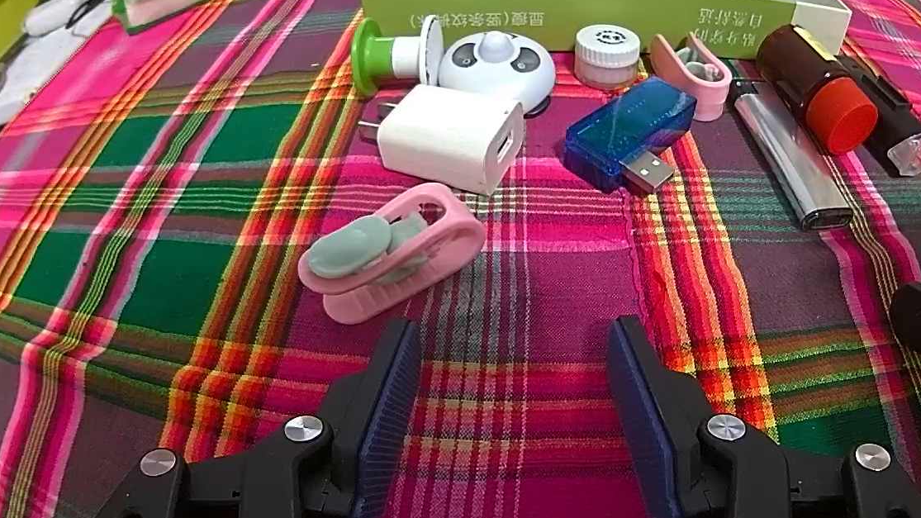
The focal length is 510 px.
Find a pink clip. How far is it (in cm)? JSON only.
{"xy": [455, 236], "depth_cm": 13.2}
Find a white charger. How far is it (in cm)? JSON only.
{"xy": [460, 140], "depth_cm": 15.3}
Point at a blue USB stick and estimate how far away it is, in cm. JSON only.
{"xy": [611, 147], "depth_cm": 15.8}
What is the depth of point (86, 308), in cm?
12.8
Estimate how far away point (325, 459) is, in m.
0.07
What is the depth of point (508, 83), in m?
0.18
